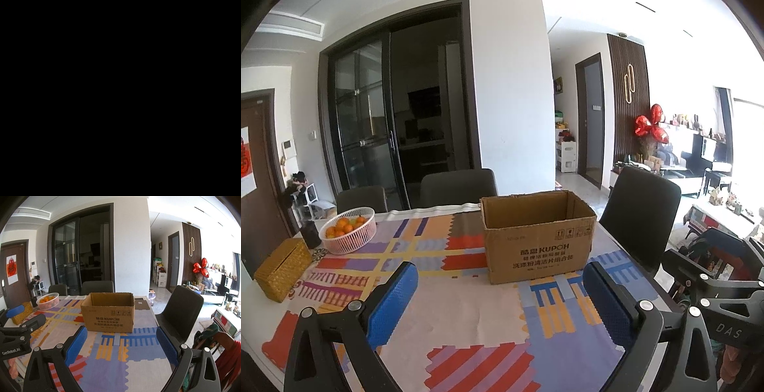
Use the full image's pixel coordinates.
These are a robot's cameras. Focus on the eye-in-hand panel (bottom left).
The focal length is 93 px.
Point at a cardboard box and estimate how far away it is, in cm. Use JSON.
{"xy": [109, 314], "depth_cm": 38.1}
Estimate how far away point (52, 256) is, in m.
1.514
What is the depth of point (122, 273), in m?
1.510
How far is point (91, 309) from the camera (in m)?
0.375
